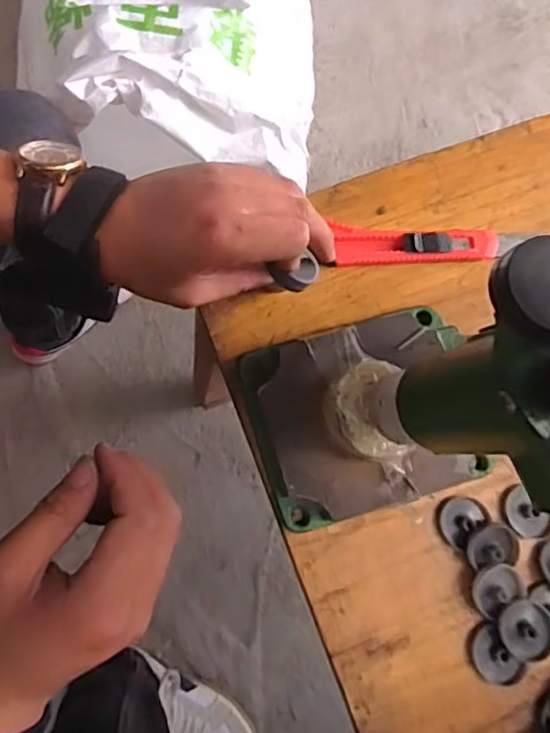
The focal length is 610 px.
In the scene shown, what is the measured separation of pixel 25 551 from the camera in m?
0.299

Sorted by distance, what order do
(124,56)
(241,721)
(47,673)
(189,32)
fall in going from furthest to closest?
(241,721)
(189,32)
(124,56)
(47,673)

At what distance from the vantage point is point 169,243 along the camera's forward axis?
33.4cm

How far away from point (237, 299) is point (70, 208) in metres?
0.143

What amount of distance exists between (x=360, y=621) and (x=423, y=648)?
40mm

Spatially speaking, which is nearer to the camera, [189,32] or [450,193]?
[450,193]

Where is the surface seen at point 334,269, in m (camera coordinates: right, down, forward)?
(0.041, -0.074, 0.450)

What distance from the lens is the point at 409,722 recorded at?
1.388 ft

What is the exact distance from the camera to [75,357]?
902 mm

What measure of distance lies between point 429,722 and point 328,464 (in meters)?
0.161

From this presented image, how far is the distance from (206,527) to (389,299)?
56.9cm

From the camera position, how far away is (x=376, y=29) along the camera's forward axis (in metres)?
1.059

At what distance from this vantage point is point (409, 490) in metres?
0.406

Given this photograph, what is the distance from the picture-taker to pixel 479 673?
0.429 m

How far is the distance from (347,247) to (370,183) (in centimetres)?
5.9

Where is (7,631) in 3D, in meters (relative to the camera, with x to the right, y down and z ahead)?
(-0.125, 0.119, 0.289)

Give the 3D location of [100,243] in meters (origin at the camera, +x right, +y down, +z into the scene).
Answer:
(-0.103, -0.074, 0.343)

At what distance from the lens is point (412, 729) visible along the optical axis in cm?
42.3

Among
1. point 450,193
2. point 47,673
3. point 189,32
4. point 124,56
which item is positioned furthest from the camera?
point 189,32

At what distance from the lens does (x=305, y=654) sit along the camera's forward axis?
0.923 metres

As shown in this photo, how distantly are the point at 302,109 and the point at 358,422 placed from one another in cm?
60.6

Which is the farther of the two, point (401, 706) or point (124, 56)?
point (124, 56)

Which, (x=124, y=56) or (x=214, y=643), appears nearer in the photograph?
(x=124, y=56)
